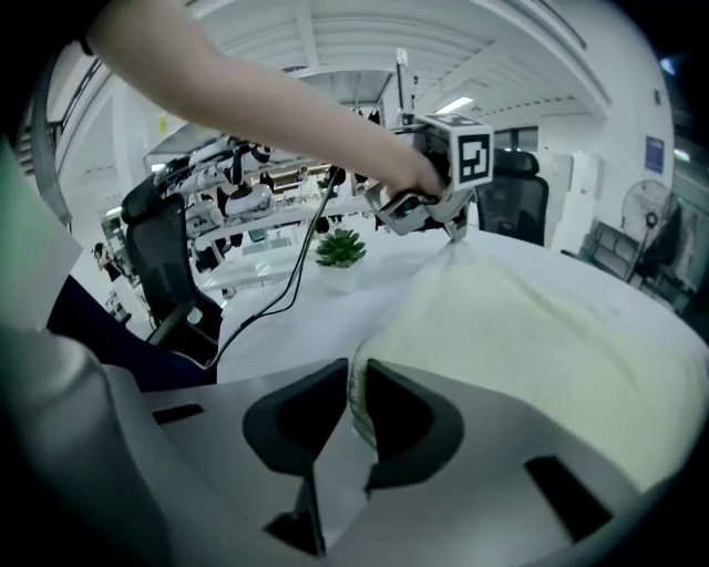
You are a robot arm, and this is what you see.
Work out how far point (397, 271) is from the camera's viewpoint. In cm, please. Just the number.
26.9

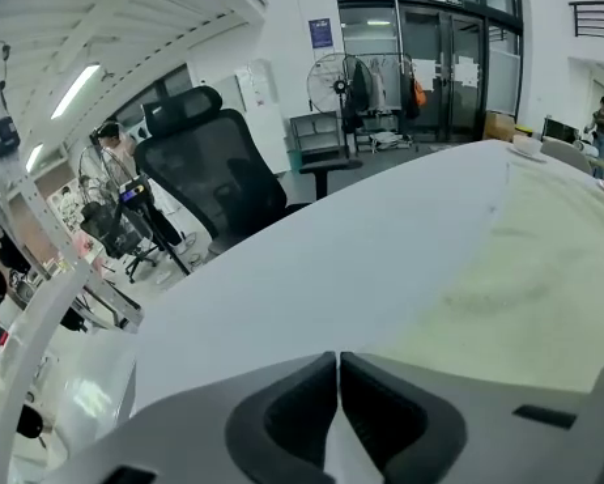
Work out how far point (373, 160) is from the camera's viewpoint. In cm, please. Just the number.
255.8

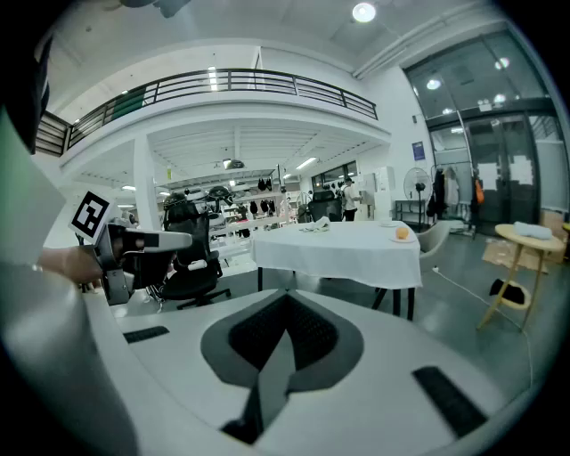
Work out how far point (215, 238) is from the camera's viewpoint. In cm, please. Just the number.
275.9

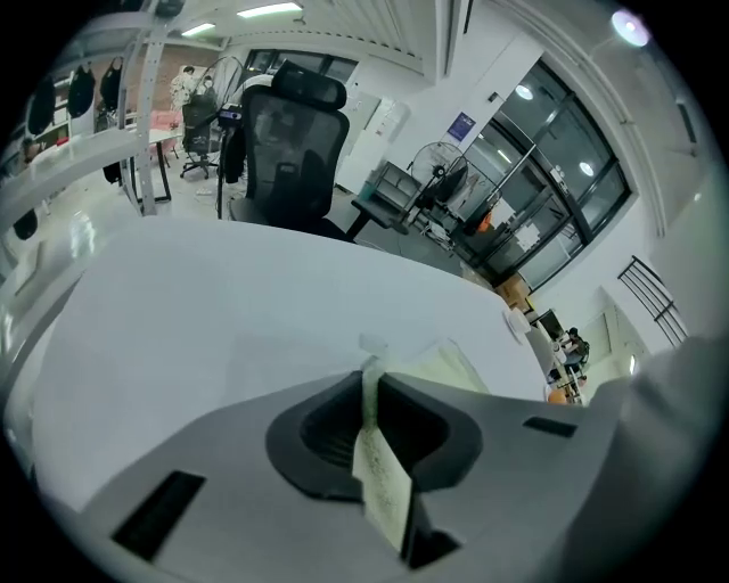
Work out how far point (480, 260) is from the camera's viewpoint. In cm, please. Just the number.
319.6

